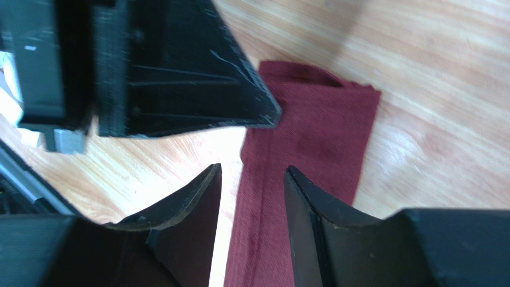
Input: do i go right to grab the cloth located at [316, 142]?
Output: Yes.
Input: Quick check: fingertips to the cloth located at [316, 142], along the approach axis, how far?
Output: 0.033m more.
